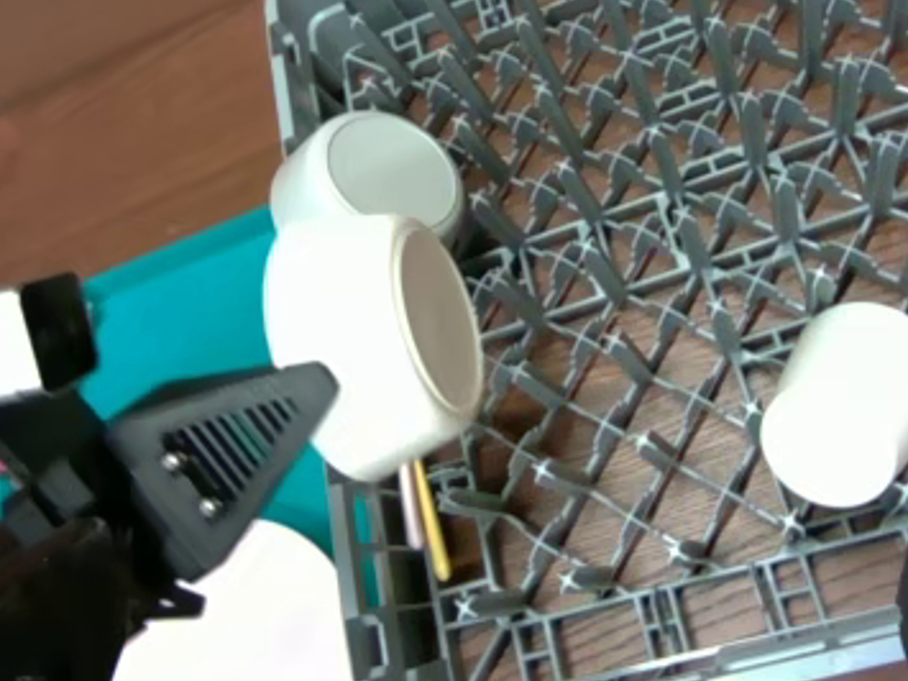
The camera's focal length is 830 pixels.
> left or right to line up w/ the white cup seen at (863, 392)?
right
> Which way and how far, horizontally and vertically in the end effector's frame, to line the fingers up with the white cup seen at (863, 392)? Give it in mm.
146 right / 123 down
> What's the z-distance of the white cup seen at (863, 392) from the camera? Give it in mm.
347
